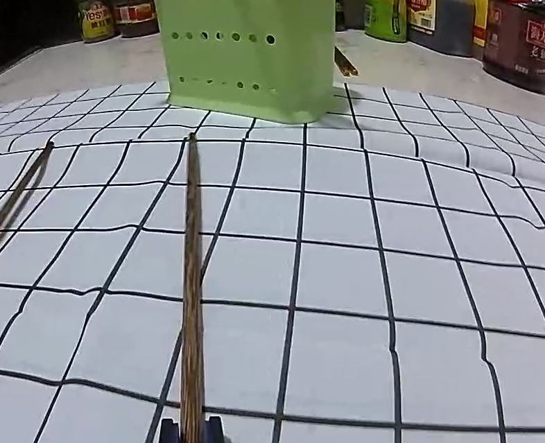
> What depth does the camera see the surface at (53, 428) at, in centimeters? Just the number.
11.6
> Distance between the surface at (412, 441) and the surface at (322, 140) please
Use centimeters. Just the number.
21.6
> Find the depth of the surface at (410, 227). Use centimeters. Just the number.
21.8
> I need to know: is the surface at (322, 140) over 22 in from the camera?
No
